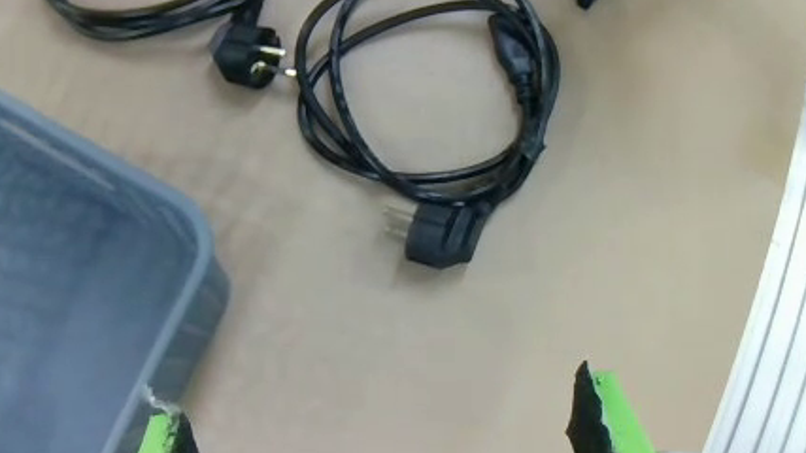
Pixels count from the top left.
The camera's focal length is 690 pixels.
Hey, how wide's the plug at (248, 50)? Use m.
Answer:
about 0.038 m
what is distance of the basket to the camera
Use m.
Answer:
about 0.365 m
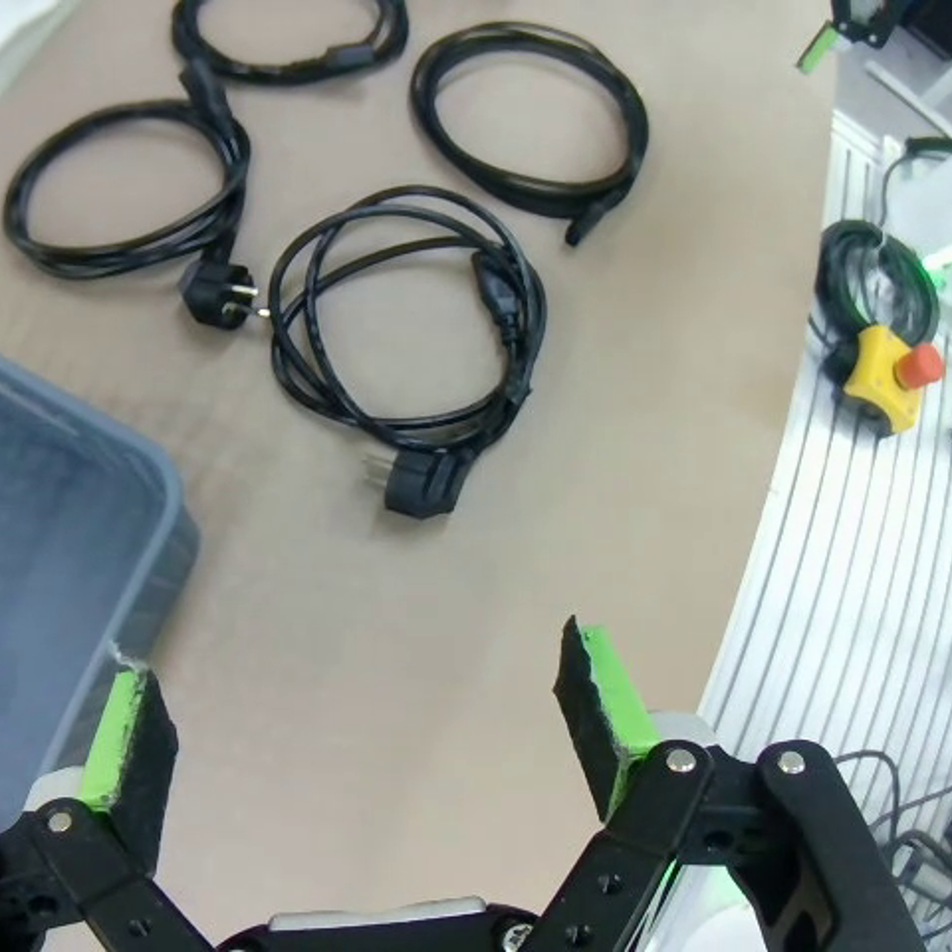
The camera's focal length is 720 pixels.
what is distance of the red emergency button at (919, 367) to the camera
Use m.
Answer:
about 0.507 m
